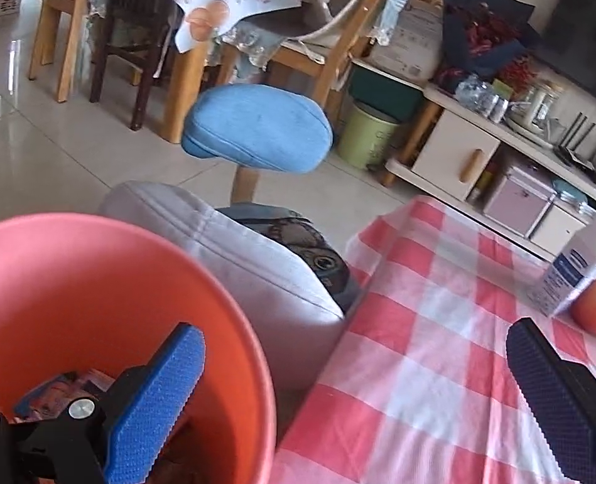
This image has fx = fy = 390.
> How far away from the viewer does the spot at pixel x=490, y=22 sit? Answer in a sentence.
The spot at pixel x=490, y=22 has a depth from the camera of 1.170 m.
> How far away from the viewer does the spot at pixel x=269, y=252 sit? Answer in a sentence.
The spot at pixel x=269, y=252 has a depth from the camera of 0.306 m.
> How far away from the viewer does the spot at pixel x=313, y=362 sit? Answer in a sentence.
The spot at pixel x=313, y=362 has a depth from the camera of 0.294 m.
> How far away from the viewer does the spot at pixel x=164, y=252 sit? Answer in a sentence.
The spot at pixel x=164, y=252 has a depth from the camera of 0.217 m.
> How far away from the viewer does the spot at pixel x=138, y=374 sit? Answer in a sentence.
The spot at pixel x=138, y=374 has a depth from the camera of 0.087 m.
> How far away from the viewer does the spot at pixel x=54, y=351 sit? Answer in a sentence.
The spot at pixel x=54, y=351 has a depth from the camera of 0.253 m.
